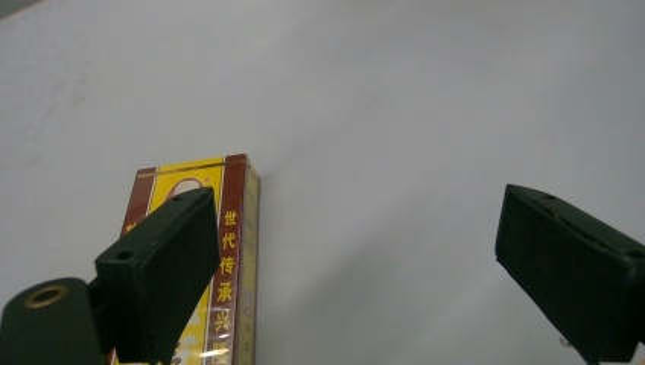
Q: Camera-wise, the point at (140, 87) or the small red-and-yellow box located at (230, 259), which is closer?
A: Of the point at (140, 87) and the small red-and-yellow box located at (230, 259), the shallower in depth is the small red-and-yellow box located at (230, 259).
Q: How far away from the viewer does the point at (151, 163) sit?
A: The point at (151, 163) sits 20.1 cm from the camera.
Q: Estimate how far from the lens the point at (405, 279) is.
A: The depth of the point at (405, 279) is 14.5 cm.
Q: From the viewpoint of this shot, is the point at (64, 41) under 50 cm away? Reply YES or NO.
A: YES
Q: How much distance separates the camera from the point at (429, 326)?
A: Along the camera's viewing axis, the point at (429, 326) is 13.4 cm out.
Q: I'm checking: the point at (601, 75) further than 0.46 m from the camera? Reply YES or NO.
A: NO
